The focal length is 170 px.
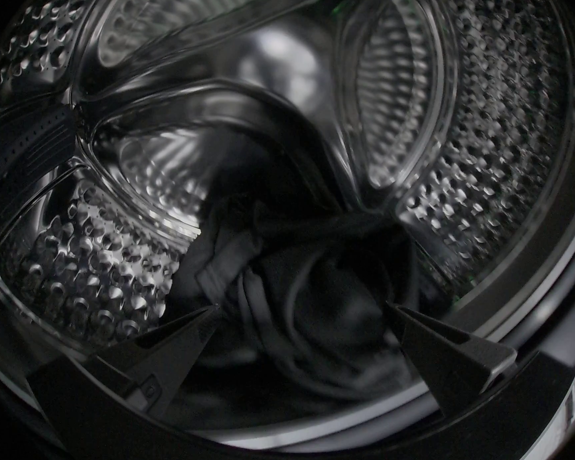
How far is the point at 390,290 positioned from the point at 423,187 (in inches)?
8.58

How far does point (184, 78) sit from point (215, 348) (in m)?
0.221

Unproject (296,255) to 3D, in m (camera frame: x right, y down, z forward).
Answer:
(0.006, 0.017, 0.114)

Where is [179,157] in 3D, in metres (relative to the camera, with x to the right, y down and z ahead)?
(-0.117, -0.077, 0.160)

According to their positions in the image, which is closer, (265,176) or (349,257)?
(349,257)

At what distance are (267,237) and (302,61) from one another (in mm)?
157

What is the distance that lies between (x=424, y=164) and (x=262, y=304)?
11.62 inches

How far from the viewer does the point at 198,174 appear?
6.90 inches

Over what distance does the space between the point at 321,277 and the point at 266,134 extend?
0.144 metres

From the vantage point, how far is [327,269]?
0.340 ft

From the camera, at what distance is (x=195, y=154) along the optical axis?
16.2cm

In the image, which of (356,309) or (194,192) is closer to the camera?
(356,309)

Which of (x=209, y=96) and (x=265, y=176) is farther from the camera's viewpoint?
(x=265, y=176)

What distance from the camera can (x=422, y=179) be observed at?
0.719 ft

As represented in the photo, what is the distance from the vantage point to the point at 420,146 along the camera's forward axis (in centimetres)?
20.5

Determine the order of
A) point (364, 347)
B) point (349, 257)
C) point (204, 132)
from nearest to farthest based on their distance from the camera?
point (364, 347) < point (349, 257) < point (204, 132)

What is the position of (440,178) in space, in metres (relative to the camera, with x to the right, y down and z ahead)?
(0.226, -0.074, 0.192)

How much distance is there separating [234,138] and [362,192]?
0.184 meters

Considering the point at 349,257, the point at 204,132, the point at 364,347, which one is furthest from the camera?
the point at 204,132

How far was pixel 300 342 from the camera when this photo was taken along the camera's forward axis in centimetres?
8.6

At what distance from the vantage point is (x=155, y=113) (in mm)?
128

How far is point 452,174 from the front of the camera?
6.90 inches

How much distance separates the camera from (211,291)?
117 mm
